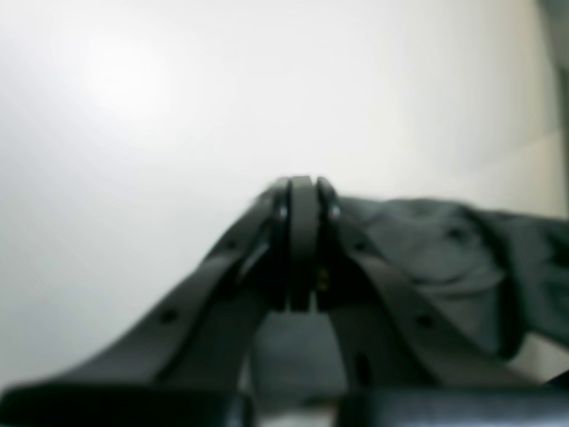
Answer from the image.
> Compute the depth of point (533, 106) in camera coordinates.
44.5 cm.
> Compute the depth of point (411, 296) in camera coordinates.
7.0 cm.
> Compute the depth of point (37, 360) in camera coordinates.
11.4 cm.
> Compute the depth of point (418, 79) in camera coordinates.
27.8 cm.
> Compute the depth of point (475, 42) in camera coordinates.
35.5 cm.
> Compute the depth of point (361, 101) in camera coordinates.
23.0 cm.
